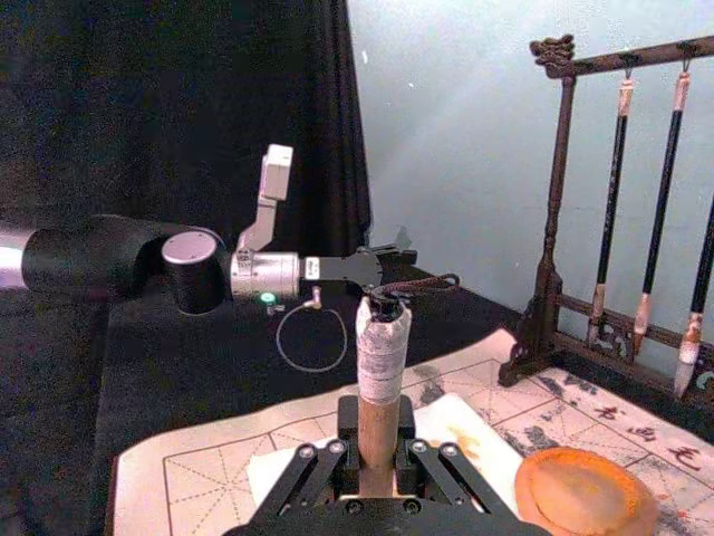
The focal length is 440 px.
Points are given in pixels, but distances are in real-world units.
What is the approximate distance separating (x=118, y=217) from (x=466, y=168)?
1.799 feet

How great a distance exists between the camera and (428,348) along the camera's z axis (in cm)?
60.8

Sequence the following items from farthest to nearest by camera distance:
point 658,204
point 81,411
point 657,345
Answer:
point 81,411 > point 657,345 > point 658,204

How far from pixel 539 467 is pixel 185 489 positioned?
29.9 cm

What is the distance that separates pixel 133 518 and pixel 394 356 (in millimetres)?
347

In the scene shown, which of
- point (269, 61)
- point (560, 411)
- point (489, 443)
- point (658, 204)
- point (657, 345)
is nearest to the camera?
point (658, 204)

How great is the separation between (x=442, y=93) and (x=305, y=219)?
0.46 m

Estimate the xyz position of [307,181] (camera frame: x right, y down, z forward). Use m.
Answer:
(-0.116, -0.213, 1.079)

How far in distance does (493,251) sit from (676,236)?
29.0 cm

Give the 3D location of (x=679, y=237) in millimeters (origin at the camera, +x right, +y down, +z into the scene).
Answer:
(355, -34, 475)

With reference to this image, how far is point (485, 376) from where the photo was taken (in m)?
0.53

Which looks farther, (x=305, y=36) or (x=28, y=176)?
(x=305, y=36)

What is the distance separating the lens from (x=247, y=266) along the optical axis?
49.0 centimetres

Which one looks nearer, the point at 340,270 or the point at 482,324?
the point at 340,270

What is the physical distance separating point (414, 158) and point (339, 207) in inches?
10.31

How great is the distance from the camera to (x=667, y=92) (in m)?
0.46

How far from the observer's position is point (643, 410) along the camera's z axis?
0.45 metres

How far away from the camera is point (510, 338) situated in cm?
60.7

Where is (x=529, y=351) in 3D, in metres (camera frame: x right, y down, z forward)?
(0.203, 0.096, 0.509)

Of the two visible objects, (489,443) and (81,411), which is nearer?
(489,443)

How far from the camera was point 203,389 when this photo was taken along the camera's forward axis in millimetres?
532

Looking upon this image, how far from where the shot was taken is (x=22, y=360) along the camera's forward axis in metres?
0.82

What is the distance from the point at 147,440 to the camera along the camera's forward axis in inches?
17.29
